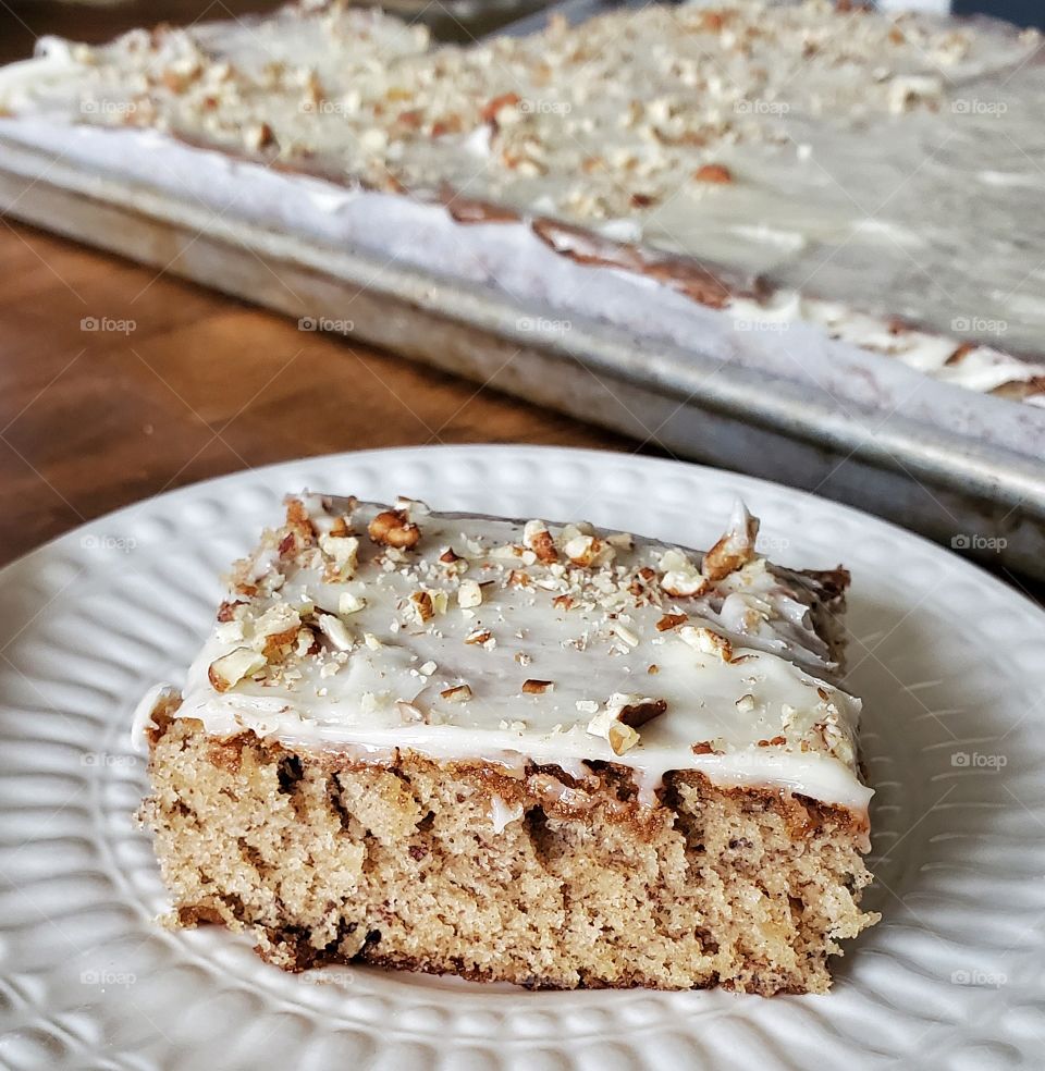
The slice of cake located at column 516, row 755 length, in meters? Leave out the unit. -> 0.080
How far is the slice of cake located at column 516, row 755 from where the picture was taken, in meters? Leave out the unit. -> 0.210
